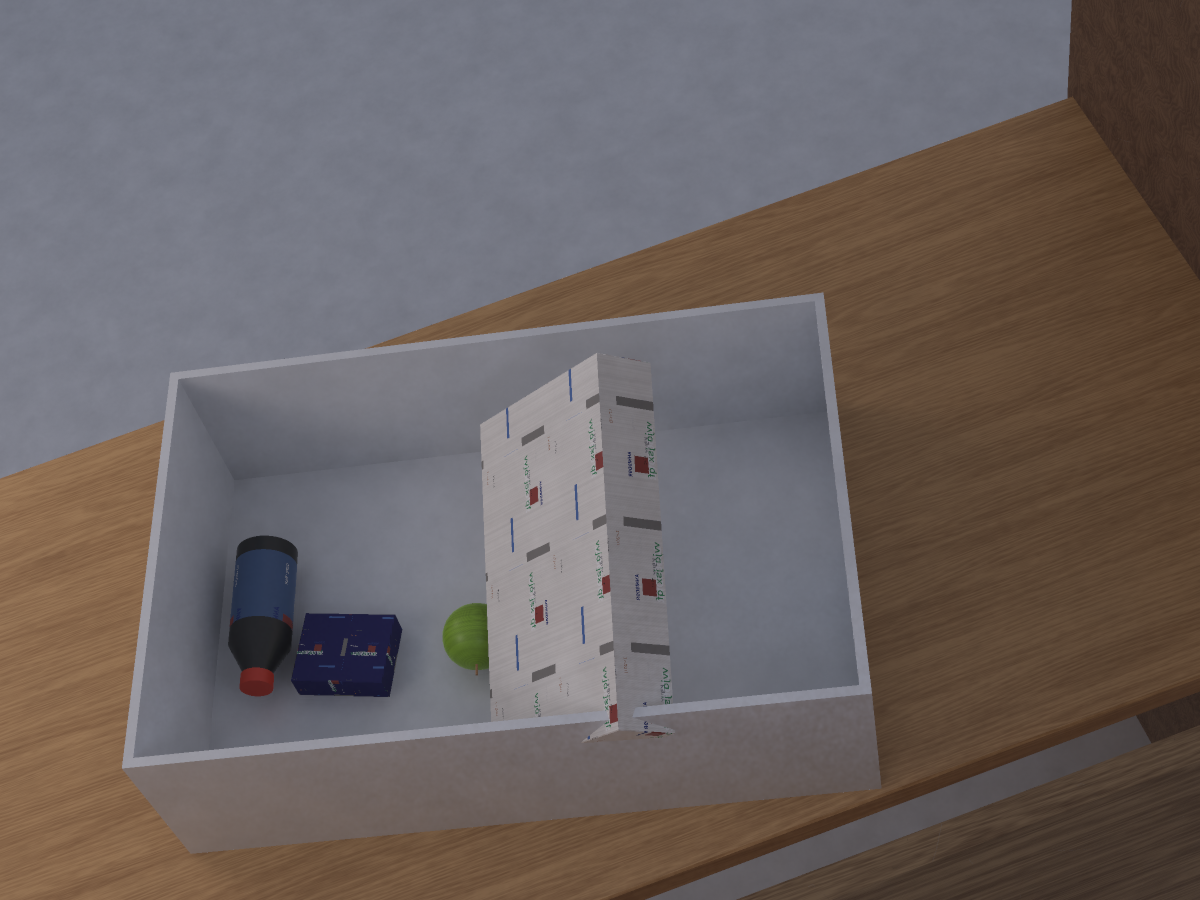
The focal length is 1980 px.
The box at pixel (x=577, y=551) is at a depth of 162 cm.
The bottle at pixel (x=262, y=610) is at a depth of 179 cm.
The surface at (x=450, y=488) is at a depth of 190 cm.
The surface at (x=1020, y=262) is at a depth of 195 cm.
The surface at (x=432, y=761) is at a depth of 159 cm.
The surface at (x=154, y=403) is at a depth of 325 cm.
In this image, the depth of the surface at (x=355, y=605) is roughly 184 cm.
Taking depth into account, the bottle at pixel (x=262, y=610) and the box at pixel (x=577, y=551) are 34 cm apart.
